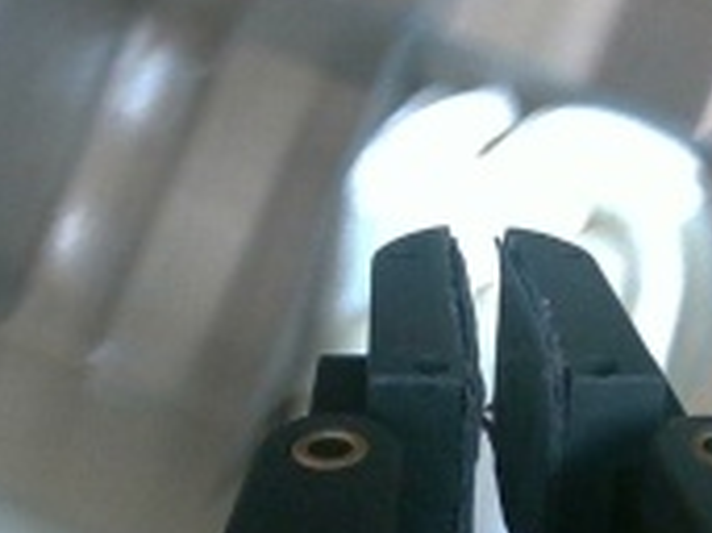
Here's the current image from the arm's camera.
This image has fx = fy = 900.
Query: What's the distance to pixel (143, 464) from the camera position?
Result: 15.4 centimeters.
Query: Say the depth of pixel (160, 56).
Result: 17.9 centimeters.
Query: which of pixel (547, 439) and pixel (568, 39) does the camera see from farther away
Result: Pixel (568, 39).
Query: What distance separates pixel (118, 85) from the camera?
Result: 18.0 centimeters.
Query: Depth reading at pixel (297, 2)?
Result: 14.2 centimeters.
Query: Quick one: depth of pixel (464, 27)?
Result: 17.4 centimeters.
